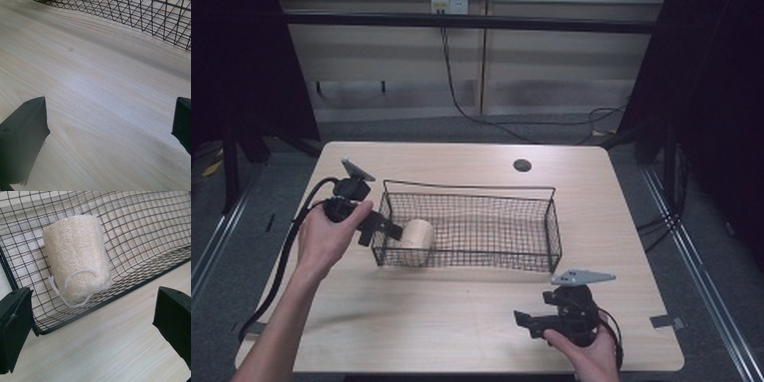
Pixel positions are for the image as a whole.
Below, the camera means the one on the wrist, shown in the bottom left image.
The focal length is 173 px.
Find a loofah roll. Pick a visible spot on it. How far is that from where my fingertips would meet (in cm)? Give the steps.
Where the fingertips would meet: pixel (92, 298), depth ≈ 11.4 cm
Loofah roll: pixel (76, 260), depth ≈ 16.4 cm
Forward = object depth - fingertip depth = 16.4 - 11.4 = 5.0 cm
Right of the fingertips ≈ -1.0 cm
Down from the fingertips ≈ -3.2 cm
Total distance = sqrt(forward^2 + right^2 + down^2) = sqrt(5.0^2 + (-1.0)^2 + (-3.2)^2) = 6.0 cm
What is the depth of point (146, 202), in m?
0.283
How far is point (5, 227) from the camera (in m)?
0.201
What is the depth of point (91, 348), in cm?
22.6
